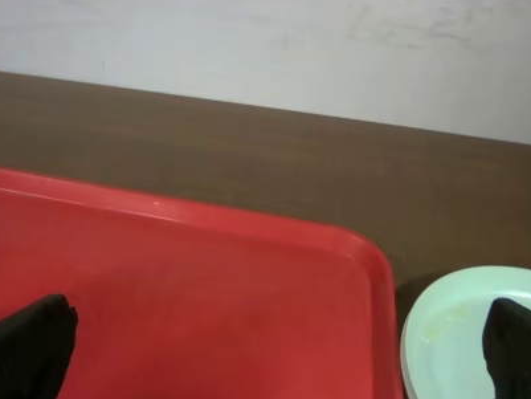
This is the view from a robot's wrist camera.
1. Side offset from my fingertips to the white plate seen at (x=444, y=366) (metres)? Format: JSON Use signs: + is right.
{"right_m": 0.105}
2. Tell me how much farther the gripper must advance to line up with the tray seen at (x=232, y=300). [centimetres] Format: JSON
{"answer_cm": 16.9}
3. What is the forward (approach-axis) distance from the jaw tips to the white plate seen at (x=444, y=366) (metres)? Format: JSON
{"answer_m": 0.120}
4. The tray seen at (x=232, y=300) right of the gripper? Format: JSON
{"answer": false}
